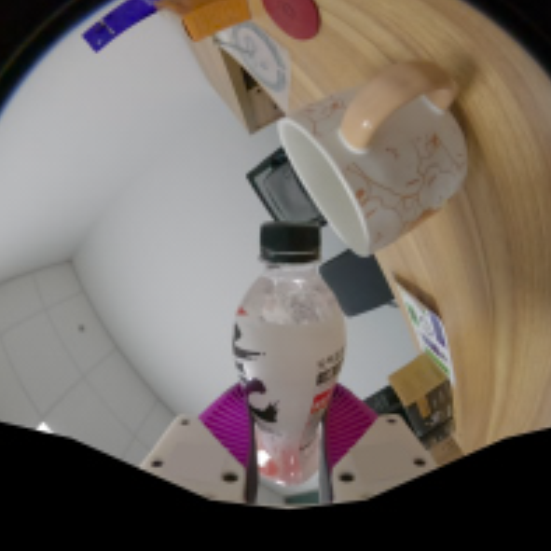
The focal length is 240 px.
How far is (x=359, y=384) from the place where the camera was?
171.8 cm

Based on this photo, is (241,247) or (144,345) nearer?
(241,247)

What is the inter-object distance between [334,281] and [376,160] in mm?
1267

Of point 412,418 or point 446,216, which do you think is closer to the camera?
point 446,216

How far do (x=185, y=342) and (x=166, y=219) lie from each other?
0.905 meters

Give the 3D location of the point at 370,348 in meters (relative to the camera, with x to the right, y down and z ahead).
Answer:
(0.696, 0.530, 1.648)

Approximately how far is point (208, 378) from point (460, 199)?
1979mm

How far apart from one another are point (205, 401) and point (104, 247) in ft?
5.005

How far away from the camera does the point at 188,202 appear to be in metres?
1.494

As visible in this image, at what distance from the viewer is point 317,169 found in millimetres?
154

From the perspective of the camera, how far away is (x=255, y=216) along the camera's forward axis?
1.499 metres

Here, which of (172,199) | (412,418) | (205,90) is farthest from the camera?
(172,199)

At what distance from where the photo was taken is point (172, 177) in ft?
4.793

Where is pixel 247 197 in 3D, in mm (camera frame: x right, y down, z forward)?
(-178, -491, 1474)

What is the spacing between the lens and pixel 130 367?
178.2 cm

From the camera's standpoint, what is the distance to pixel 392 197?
8.5 centimetres

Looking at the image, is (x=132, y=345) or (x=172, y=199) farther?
(x=132, y=345)

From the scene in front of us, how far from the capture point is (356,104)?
62mm

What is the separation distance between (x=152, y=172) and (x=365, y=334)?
1905 millimetres

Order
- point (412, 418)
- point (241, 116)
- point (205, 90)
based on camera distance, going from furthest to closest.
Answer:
point (205, 90), point (241, 116), point (412, 418)

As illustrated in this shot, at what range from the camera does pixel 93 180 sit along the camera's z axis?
1093 mm

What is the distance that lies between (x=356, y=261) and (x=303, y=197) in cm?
48.0

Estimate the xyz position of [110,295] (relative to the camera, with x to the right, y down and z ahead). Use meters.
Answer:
(-1.371, 0.142, 1.679)
